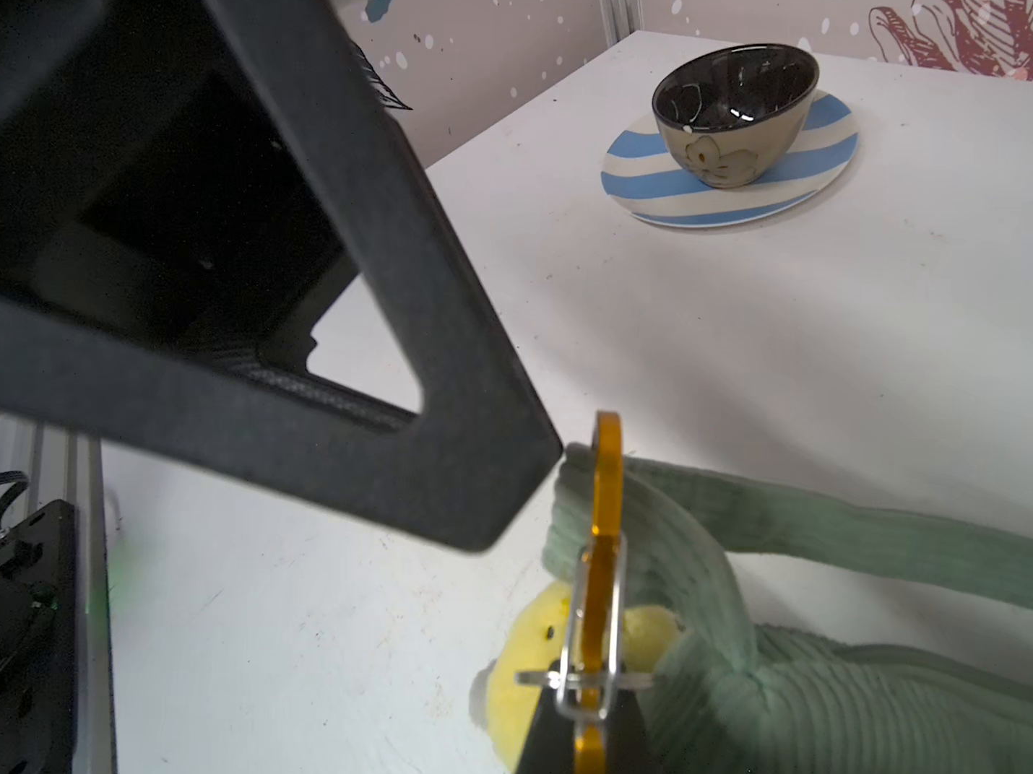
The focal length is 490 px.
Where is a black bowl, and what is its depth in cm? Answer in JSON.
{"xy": [732, 106], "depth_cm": 37.7}
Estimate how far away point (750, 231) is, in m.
0.350
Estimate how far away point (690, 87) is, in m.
0.377
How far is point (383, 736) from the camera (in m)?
0.219
